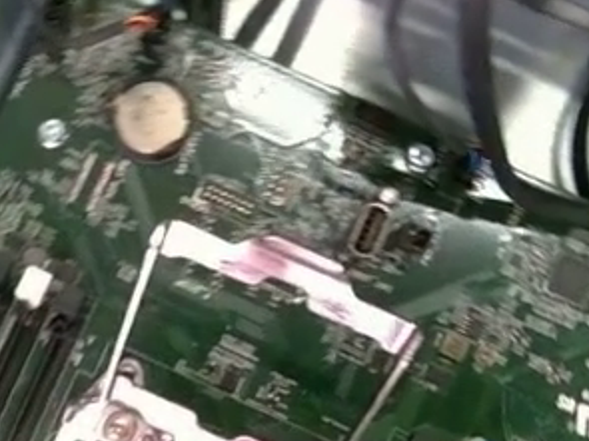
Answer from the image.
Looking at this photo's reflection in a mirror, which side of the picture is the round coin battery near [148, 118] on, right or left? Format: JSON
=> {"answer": "right"}
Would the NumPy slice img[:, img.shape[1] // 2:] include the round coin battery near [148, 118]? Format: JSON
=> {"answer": "no"}
